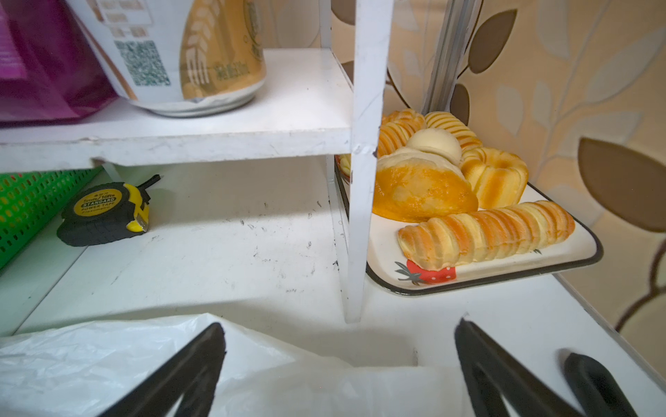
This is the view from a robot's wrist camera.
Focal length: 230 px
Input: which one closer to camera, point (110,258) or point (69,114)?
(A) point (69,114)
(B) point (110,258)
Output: A
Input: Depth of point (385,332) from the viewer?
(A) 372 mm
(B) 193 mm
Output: B
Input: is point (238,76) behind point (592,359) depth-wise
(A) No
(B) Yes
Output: A
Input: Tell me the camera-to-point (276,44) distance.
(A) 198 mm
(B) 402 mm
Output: B
